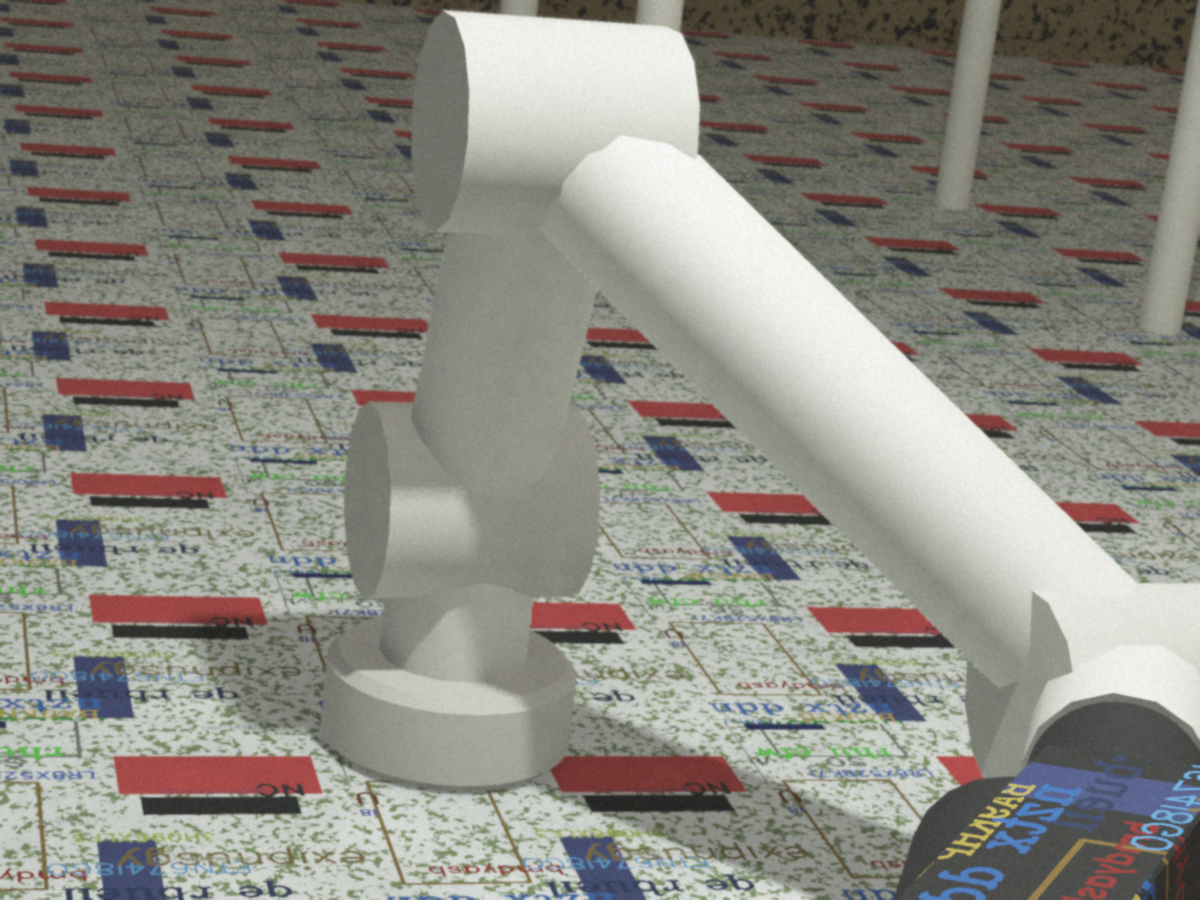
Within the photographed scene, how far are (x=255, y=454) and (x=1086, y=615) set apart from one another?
57.5 centimetres

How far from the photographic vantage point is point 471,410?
831 millimetres

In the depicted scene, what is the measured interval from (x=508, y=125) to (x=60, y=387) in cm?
58.0

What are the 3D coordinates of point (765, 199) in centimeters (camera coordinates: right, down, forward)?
(13.2, -20.0, 198.1)

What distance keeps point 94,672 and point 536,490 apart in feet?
0.65

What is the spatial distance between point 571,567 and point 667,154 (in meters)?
0.17

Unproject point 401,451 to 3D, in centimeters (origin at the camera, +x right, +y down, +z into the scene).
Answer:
(-6.7, 0.1, 84.5)

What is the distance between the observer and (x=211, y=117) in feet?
6.71

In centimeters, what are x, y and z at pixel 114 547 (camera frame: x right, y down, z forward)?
(-20.8, 4.2, 106.4)

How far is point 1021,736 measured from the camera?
741 millimetres

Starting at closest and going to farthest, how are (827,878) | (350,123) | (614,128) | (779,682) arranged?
(614,128) < (827,878) < (779,682) < (350,123)

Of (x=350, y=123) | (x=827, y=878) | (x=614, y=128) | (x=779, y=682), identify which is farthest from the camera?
(x=350, y=123)

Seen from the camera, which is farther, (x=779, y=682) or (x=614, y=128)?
(x=779, y=682)

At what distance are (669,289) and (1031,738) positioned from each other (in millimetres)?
177

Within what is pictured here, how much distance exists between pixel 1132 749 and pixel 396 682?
1.000 feet

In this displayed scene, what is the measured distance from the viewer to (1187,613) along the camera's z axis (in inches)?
29.06

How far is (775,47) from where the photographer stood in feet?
9.42

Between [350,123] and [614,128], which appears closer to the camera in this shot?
[614,128]

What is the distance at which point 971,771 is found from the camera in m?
0.94

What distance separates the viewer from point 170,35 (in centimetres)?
244.0

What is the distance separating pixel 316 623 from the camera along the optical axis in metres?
1.01

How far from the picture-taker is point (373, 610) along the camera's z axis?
1028mm
